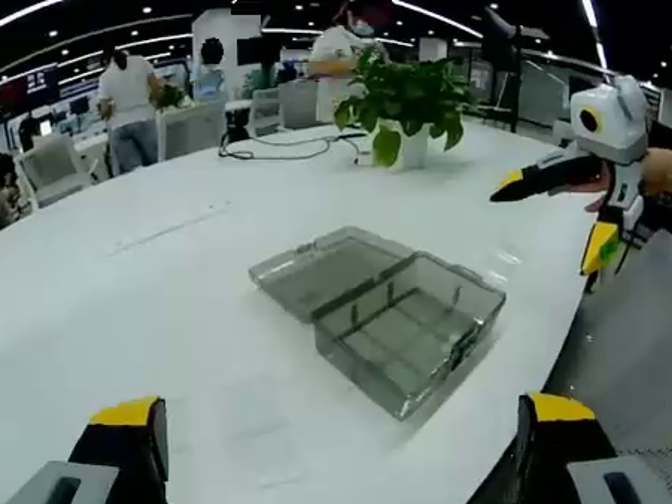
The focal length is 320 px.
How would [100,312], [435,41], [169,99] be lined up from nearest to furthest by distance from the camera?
[100,312]
[169,99]
[435,41]

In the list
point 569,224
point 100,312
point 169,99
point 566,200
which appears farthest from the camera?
point 169,99

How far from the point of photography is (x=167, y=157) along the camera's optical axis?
1.493 meters

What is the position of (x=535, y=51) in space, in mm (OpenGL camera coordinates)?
(3499, 3590, -3871)

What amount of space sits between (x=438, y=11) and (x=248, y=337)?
6080 millimetres

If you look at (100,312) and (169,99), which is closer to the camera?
(100,312)

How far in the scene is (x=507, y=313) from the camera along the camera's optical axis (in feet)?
1.046

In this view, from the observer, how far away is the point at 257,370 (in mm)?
264

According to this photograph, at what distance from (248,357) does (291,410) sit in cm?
7.3

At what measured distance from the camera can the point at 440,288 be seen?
337 mm

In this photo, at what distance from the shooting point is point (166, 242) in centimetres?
46.4

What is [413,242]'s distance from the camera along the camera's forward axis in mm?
457

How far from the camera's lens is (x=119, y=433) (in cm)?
6.5

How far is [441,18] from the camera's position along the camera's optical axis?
13.823ft

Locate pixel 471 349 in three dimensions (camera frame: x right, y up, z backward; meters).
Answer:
(0.122, -0.087, -0.255)

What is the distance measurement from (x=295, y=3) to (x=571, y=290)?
20.037 feet

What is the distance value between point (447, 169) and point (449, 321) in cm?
58.6

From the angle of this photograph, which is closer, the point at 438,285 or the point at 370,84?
the point at 438,285

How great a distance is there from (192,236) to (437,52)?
5854mm

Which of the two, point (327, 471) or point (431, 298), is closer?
point (327, 471)

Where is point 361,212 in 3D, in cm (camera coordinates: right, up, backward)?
(4.4, 6.9, -54.3)

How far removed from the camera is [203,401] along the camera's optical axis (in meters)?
0.231

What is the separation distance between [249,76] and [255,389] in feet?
13.336
